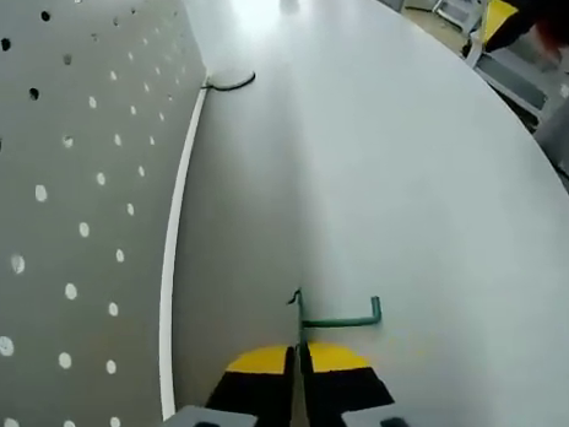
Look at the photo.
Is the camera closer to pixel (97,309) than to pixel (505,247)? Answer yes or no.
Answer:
Yes
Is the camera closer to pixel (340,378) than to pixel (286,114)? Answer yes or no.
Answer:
Yes
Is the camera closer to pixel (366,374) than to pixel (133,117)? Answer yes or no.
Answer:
Yes
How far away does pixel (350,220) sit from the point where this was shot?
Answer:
Approximately 154 mm
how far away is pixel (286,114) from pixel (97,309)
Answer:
Approximately 199 mm
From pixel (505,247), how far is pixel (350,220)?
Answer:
Approximately 115 mm
